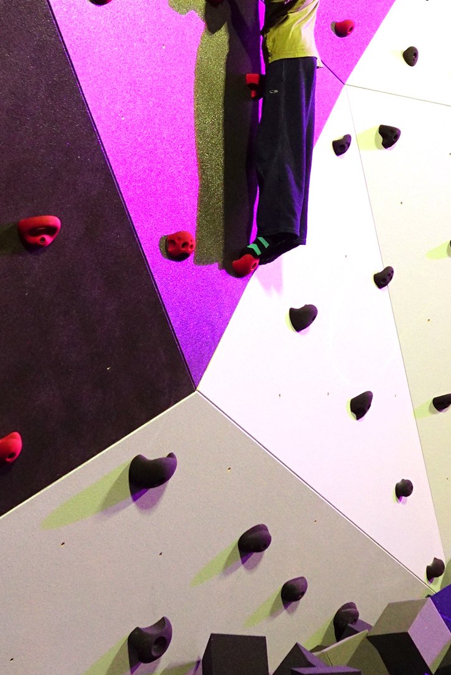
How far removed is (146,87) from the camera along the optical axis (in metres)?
2.39

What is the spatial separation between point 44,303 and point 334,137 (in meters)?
1.24

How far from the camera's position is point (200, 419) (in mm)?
2529

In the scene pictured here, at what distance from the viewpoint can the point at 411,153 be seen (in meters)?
3.20

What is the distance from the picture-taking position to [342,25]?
2.98 metres

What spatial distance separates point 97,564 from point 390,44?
6.62 feet

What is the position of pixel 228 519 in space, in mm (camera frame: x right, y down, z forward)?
(6, 505, 2622)

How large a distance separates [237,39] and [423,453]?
1.56m

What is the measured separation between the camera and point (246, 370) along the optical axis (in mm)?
2656

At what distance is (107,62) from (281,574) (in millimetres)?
1565

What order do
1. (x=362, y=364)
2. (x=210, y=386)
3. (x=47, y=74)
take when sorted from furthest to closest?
(x=362, y=364) → (x=210, y=386) → (x=47, y=74)

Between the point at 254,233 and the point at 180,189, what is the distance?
0.95 feet

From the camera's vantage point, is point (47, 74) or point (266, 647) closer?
point (47, 74)

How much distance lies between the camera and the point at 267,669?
8.19 ft

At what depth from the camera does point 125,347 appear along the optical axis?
7.76ft

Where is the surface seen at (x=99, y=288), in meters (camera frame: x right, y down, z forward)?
(-0.32, -0.13, 2.30)

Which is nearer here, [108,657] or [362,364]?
[108,657]

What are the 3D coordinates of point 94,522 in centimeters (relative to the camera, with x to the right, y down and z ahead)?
(-33, 45, 232)

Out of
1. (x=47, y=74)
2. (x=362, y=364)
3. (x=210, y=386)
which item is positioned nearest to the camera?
(x=47, y=74)

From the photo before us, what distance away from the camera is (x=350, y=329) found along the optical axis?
2990 mm

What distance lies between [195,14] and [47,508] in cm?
141

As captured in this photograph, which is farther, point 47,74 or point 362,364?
point 362,364

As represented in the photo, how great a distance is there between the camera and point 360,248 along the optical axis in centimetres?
304
